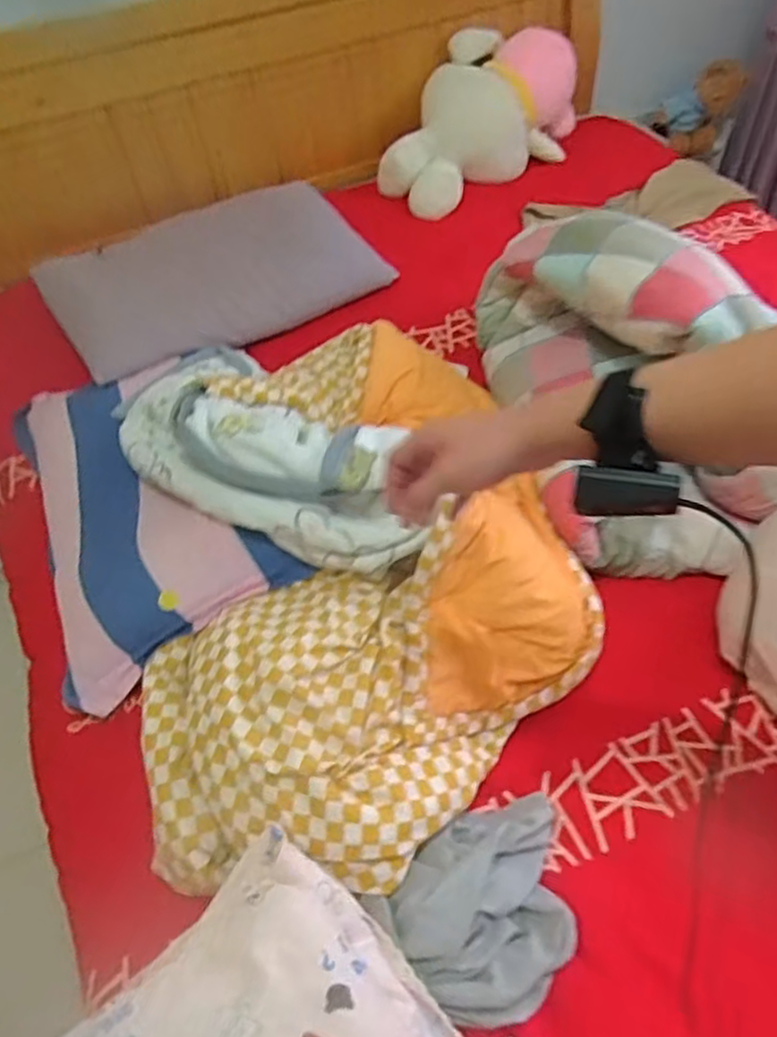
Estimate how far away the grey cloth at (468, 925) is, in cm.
79.0
